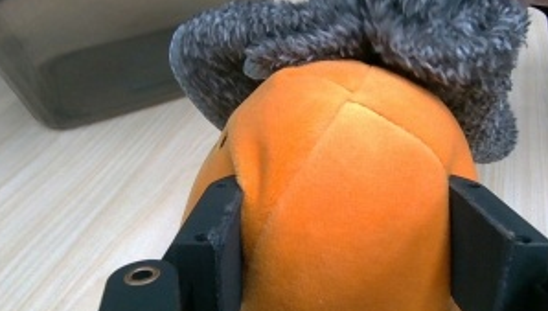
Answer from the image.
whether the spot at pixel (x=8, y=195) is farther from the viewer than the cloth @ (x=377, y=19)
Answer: yep
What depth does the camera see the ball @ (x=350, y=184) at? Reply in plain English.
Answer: The ball @ (x=350, y=184) sits about 80 millimeters away.
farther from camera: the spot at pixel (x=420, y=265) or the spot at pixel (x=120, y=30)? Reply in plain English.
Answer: The spot at pixel (x=120, y=30), by depth.
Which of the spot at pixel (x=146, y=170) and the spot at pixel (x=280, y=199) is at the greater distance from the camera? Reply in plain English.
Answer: Looks like the spot at pixel (x=146, y=170).
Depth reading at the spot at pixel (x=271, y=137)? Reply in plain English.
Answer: Looks like 87 millimeters.
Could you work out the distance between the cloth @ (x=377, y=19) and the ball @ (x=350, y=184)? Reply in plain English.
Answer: Estimated: 55 millimeters.
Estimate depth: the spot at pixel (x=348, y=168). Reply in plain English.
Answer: 81 millimeters, roughly.
